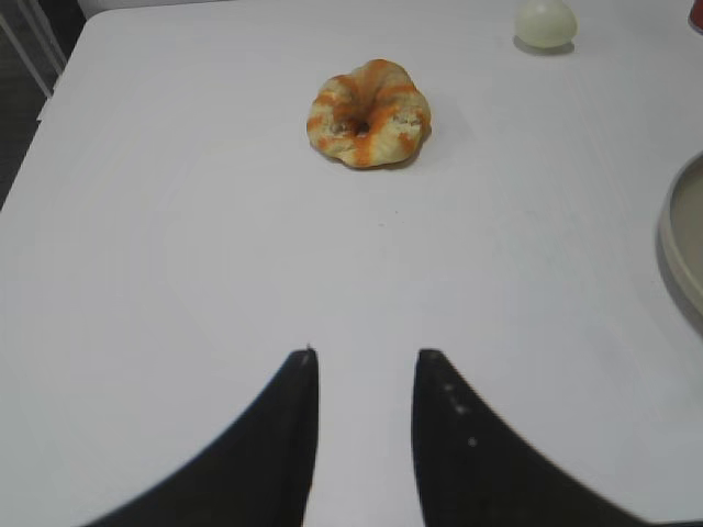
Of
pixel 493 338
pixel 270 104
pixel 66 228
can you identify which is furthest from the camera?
pixel 270 104

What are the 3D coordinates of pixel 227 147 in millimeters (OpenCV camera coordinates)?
(-104, -82, 454)

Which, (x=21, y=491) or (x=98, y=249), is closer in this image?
(x=21, y=491)

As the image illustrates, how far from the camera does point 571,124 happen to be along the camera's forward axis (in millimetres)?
460

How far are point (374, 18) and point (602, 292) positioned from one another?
0.371m

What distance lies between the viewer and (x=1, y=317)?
358 millimetres

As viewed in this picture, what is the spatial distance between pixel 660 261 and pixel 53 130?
1.608ft

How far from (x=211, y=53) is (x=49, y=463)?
395 mm

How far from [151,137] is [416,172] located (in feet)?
0.748

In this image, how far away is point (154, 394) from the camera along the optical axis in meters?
0.324

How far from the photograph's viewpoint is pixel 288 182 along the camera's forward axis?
42.7 centimetres

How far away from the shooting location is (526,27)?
0.509 meters

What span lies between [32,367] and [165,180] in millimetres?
166

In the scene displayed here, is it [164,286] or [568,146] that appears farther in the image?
[568,146]

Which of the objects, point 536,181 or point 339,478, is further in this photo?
point 536,181

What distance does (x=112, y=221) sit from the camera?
0.406m

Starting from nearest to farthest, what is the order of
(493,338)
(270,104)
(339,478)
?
(339,478) < (493,338) < (270,104)

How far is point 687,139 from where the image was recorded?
44.4cm

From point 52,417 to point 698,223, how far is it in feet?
1.427

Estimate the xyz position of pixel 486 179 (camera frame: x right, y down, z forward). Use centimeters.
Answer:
(10.5, -5.2, 42.4)

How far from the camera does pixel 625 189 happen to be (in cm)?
41.4

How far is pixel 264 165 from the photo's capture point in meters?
0.440

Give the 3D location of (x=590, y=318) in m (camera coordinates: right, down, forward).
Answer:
(0.153, 0.047, 0.349)
